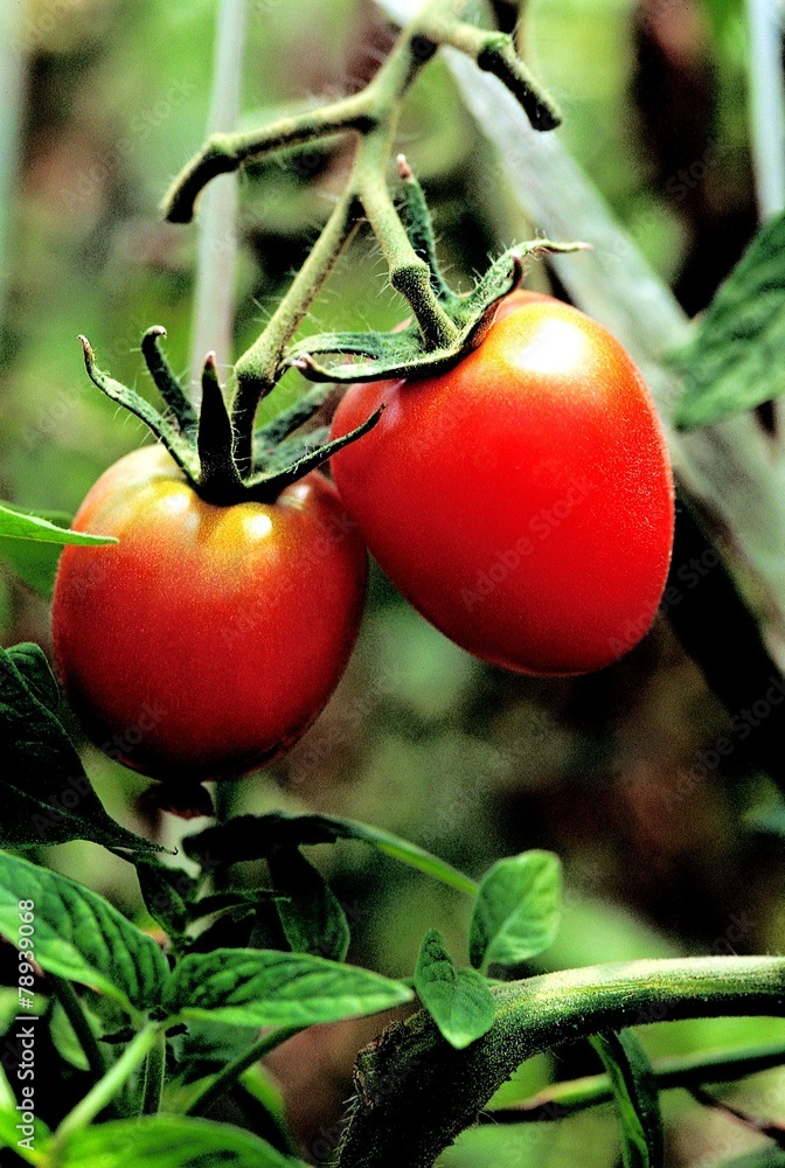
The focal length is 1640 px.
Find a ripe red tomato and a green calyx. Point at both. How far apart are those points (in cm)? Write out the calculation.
Ripe red tomato: pixel (518, 492), depth ~ 28.1 cm
Green calyx: pixel (217, 432), depth ~ 28.6 cm
Offset across the image ~ 5.3 cm
Depth offset = 28.6 - 28.1 = 0.5 cm
Straight-line distance = sqrt(offset across the image**2 + depth offset**2) = sqrt(5.3**2 + 0.5**2) = 5.3 cm
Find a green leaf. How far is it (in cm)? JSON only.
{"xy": [310, 833], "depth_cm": 29.8}
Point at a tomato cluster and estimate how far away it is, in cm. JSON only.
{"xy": [437, 516], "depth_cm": 28.5}
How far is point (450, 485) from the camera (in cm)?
28.3
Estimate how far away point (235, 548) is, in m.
0.290
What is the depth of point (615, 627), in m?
0.295
